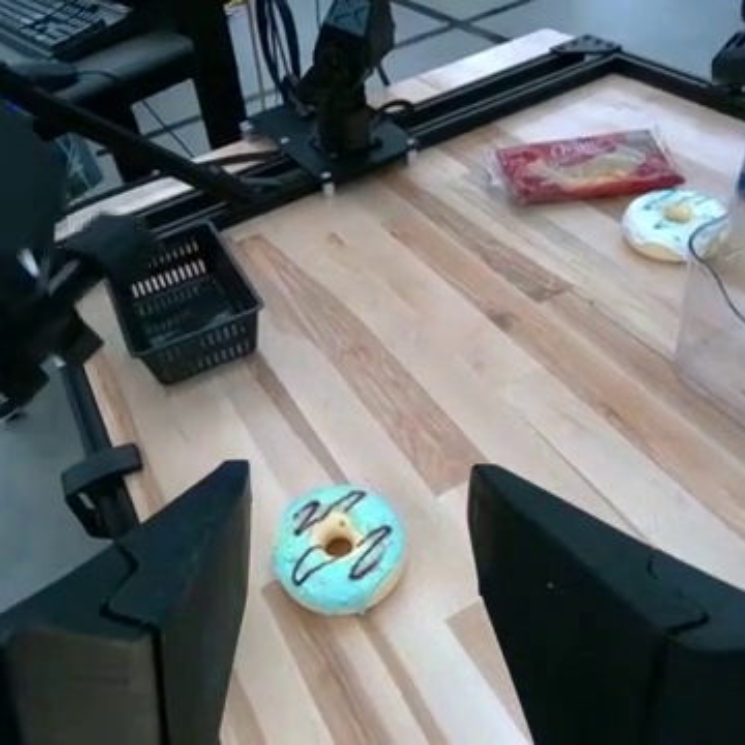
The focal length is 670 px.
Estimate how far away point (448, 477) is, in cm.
46.1
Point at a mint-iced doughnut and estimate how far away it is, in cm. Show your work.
Position in the image: (342, 530)
Edges: (276, 550), (404, 550)
Span in the image = 404 - 276 = 128 px
Real span: about 7.7 cm
Depth = focal length * real span / span in the image = 670 * 7.7 / 128 = 40.3 cm
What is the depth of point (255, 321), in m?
0.553
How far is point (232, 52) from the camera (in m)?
1.102
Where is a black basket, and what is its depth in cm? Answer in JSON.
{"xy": [185, 311], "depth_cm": 63.1}
